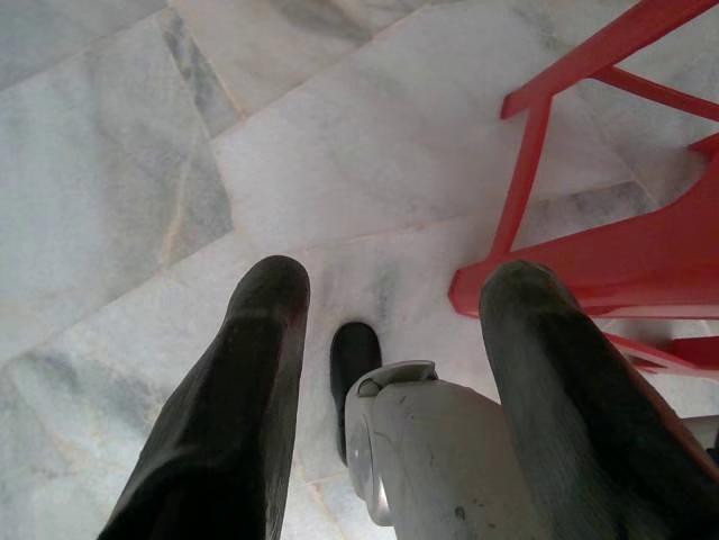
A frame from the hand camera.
[INFO] the point at (616,200) camera depth: 68.0 cm.
[INFO] the point at (416,102) range from camera: 67.4 cm.
[INFO] the point at (240,198) distance to camera: 64.8 cm.
